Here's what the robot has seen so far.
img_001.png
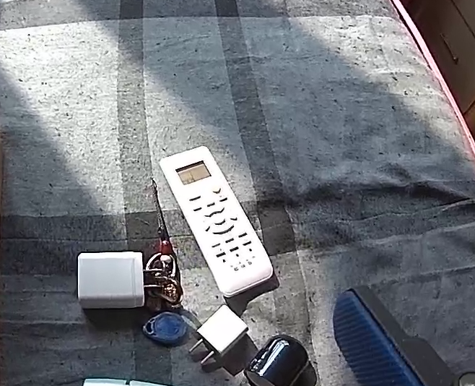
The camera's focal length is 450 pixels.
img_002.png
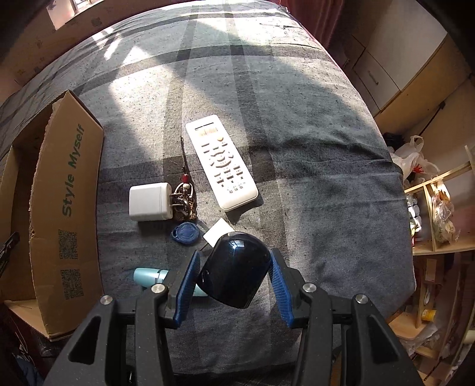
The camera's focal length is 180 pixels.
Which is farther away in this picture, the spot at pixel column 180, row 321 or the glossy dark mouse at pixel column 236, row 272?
the glossy dark mouse at pixel column 236, row 272
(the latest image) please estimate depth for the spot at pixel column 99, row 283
17.7 centimeters
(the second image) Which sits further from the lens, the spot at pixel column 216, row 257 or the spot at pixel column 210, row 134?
the spot at pixel column 210, row 134
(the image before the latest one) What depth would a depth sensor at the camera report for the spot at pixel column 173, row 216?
37.6 centimeters
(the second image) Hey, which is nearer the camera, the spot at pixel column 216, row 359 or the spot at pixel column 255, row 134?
the spot at pixel column 216, row 359
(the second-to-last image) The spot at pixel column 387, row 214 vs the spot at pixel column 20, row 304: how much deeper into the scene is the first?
8.5 centimeters
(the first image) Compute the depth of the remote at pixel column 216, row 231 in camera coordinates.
36.1 centimeters
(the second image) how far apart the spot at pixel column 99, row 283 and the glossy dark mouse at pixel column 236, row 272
20.7 centimeters
